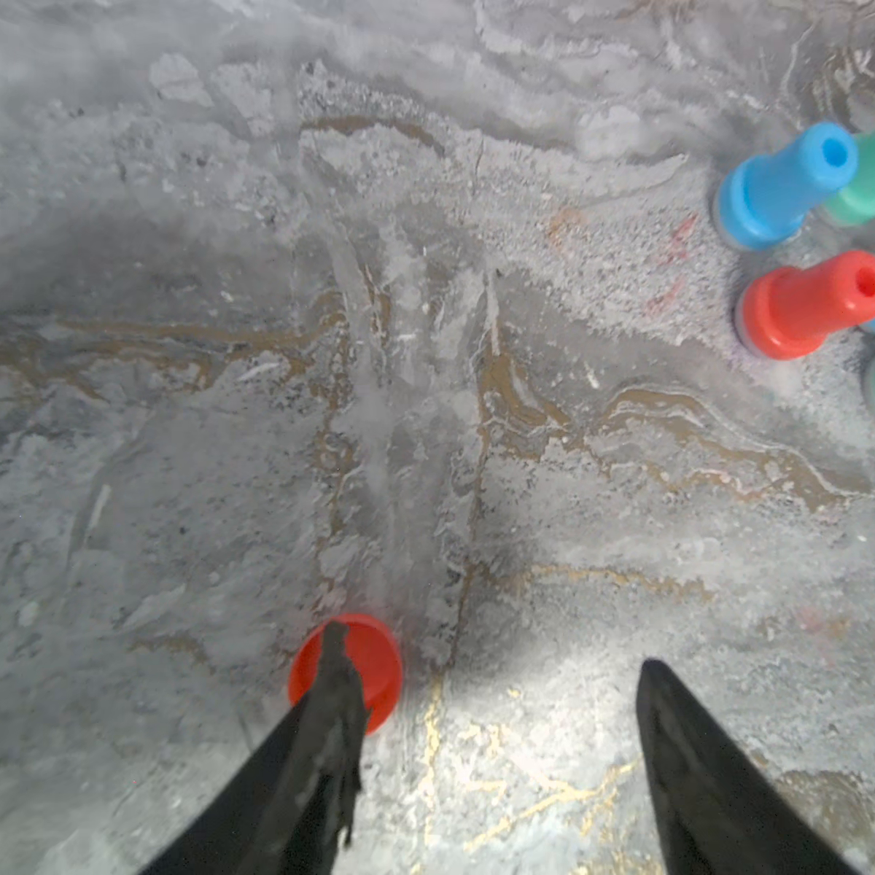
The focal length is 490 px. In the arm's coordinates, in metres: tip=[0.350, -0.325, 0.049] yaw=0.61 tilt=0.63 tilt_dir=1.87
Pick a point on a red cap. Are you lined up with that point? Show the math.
Red cap: pixel (377, 666)
Going straight down, the gripper lands at: (470, 634)
Offset right in the image ≈ -0.024 m
Offset up in the image ≈ -0.004 m
Image right, in the arm's axes = (cos(yaw), sin(yaw)) = (cos(0.61), sin(0.61)) = (0.820, 0.573)
Image up, in the arm's axes = (-sin(yaw), cos(yaw)) = (-0.573, 0.820)
Move = offset right × image right + offset up × image up = -0.024 × (0.820, 0.573) + (-0.004) × (-0.573, 0.820) = (-0.017, -0.017) m
Target = tip + move = (0.350, -0.325) + (-0.017, -0.017) = (0.333, -0.342) m
Distance to move = √((-0.017)² + (-0.017)²) = 0.024 m
Lined up (within 0.02 m)? 0.024 ≥ 0.02, so no
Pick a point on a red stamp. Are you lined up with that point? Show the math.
Red stamp: pixel (809, 302)
Going straight down, the gripper lands at: (470, 634)
Offset right in the image ≈ 0.089 m
Offset up in the image ≈ 0.082 m
Image right, in the arm's axes = (cos(yaw), sin(yaw)) = (cos(0.61), sin(0.61)) = (0.820, 0.573)
Image up, in the arm's axes = (-sin(yaw), cos(yaw)) = (-0.573, 0.820)
Move = offset right × image right + offset up × image up = 0.089 × (0.820, 0.573) + 0.082 × (-0.573, 0.820) = (0.026, 0.118) m
Target = tip + move = (0.350, -0.325) + (0.026, 0.118) = (0.376, -0.207) m
Distance to move = √(0.026² + 0.118²) = 0.121 m
Lined up (within 0.02 m)? 0.121 ≥ 0.02, so no
